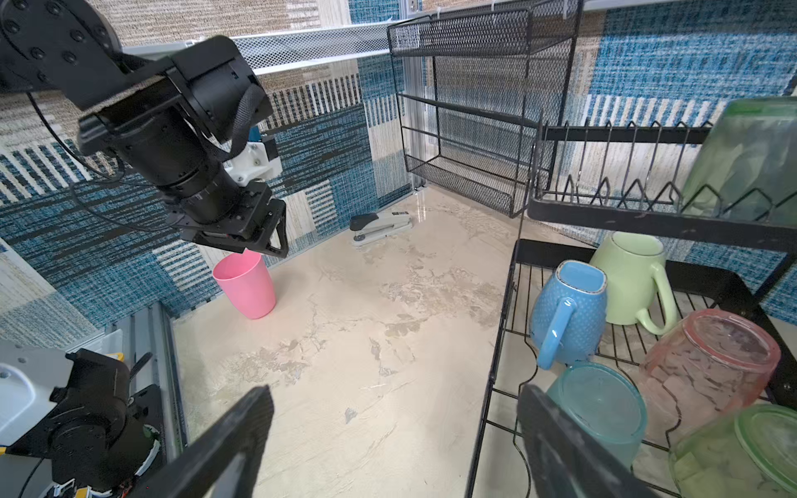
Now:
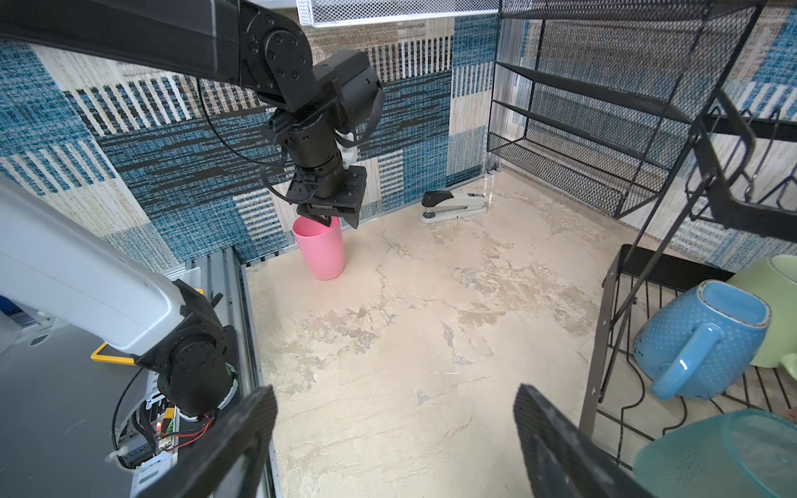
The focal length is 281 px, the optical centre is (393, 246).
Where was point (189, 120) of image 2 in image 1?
[91, 180]
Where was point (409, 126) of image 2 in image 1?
[331, 158]
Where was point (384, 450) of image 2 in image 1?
[312, 476]
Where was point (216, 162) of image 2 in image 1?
[127, 218]
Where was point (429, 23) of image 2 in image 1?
[332, 65]
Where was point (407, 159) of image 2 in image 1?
[335, 188]
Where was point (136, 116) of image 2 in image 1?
[25, 185]
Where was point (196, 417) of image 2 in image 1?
[109, 491]
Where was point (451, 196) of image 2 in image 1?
[376, 217]
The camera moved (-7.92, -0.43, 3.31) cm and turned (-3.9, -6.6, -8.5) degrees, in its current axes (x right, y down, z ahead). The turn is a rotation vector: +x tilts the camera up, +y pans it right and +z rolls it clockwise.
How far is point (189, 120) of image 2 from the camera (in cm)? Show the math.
Match in image 1: (91, 180)
Lens distortion: small, but non-square pixels can throw off triangulation
Estimated depth ~ 47.8 cm
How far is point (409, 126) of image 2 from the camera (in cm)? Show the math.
Match in image 1: (331, 158)
Lens distortion: small, but non-square pixels can throw off triangulation
Estimated depth ~ 67.6 cm
